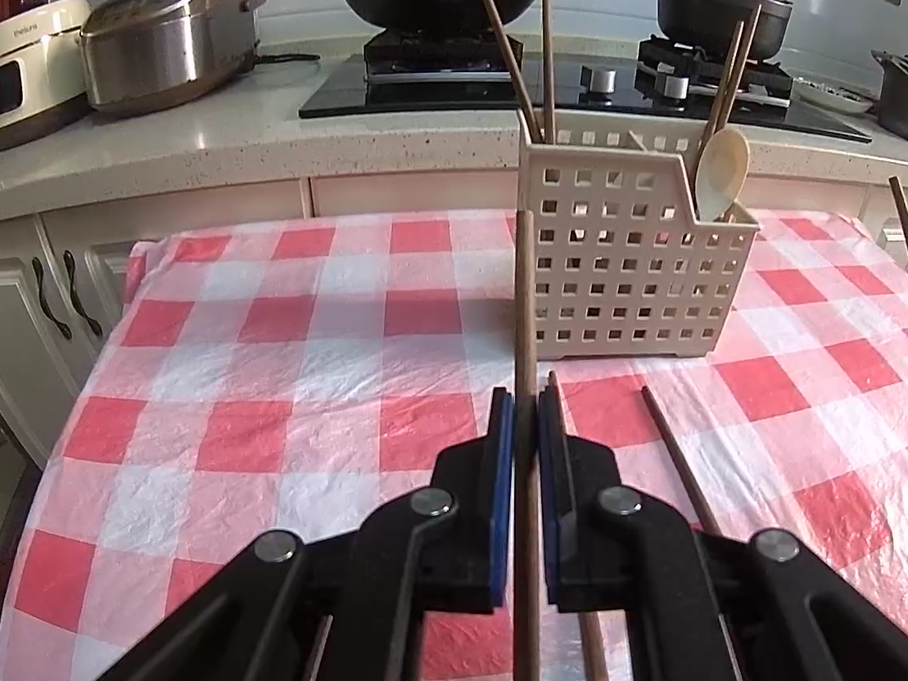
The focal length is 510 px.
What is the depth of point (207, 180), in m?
0.421
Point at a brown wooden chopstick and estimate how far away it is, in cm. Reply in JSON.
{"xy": [494, 12], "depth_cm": 28.8}
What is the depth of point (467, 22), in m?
0.616
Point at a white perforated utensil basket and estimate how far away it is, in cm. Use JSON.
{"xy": [634, 275], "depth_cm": 30.1}
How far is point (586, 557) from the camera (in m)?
0.066
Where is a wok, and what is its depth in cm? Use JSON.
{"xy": [426, 2], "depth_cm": 57.0}
